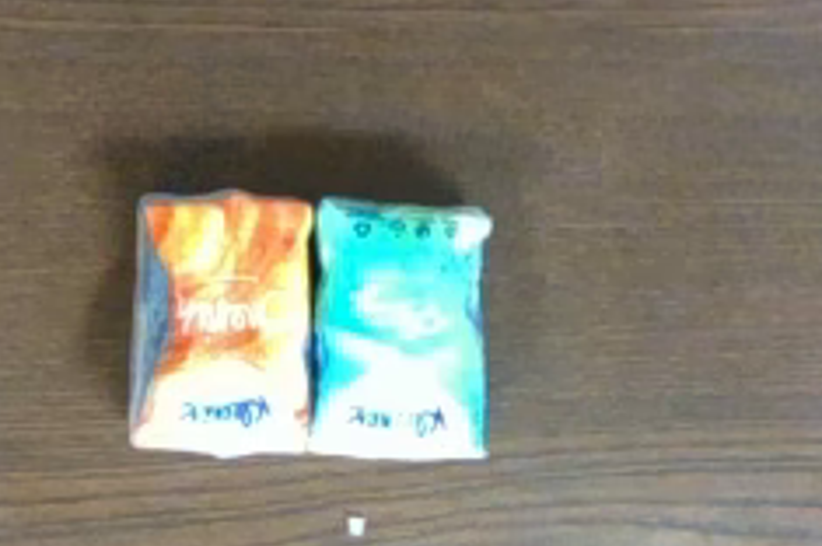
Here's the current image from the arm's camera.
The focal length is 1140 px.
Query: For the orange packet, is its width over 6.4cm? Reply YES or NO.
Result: NO
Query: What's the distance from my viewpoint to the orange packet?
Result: ~32.7cm
